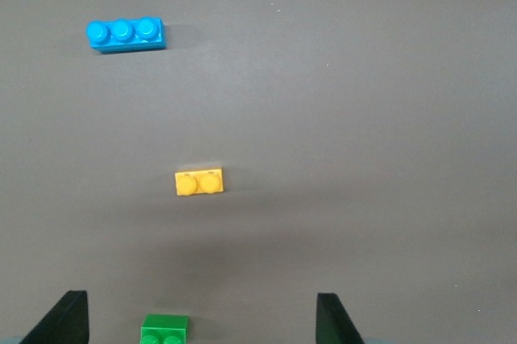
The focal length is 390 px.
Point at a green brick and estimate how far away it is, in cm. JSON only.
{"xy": [165, 334], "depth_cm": 53.5}
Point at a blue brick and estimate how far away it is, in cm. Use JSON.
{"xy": [125, 34], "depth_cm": 48.7}
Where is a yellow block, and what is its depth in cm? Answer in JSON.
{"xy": [200, 181], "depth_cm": 51.3}
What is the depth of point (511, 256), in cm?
56.9
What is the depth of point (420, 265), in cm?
56.9
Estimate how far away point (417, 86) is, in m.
0.542
